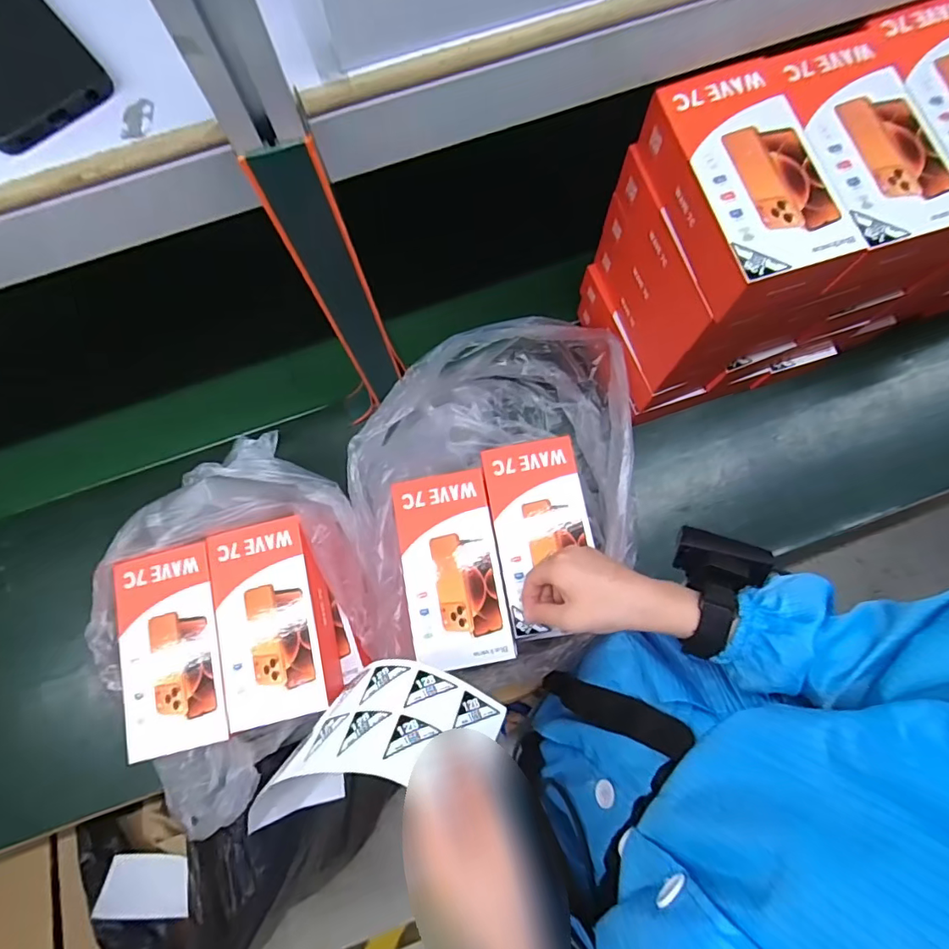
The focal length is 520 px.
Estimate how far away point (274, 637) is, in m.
0.48
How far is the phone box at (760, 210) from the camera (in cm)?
41.3
